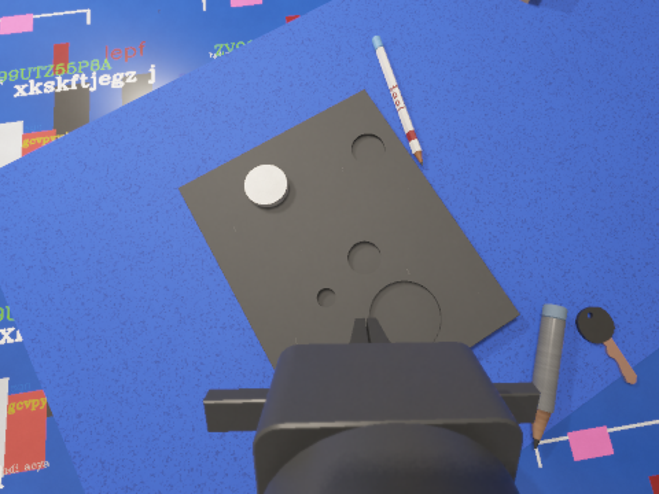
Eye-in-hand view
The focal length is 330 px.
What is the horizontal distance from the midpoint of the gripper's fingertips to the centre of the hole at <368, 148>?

5.0 inches

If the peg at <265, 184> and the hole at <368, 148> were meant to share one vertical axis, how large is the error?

3.1 inches

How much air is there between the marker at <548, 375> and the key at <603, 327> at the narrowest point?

0.5 inches

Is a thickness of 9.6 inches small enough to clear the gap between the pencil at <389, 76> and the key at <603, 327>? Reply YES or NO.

NO

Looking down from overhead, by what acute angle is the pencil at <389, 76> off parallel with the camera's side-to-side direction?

74°

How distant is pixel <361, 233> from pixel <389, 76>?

5.2 inches

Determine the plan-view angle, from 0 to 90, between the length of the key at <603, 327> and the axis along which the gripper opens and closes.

54°

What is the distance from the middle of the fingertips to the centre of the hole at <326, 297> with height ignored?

1.2 inches

